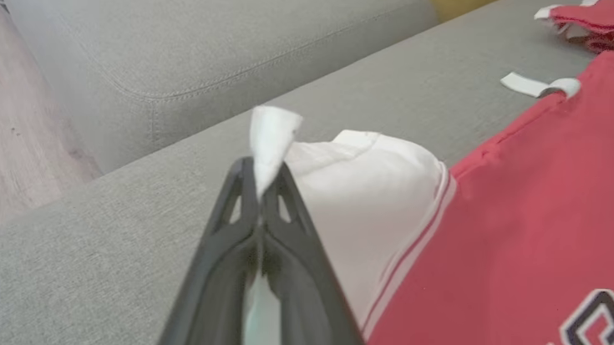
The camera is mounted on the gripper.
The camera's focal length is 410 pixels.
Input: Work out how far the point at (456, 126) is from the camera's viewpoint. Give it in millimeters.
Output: about 327 millimeters
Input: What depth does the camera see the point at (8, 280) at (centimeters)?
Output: about 23.3 centimeters
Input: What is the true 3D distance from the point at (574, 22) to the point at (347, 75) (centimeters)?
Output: about 22.1 centimeters
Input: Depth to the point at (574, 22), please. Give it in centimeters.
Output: about 40.5 centimeters
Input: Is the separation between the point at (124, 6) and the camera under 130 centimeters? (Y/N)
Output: Y
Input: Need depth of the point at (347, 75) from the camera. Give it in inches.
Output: about 16.6 inches
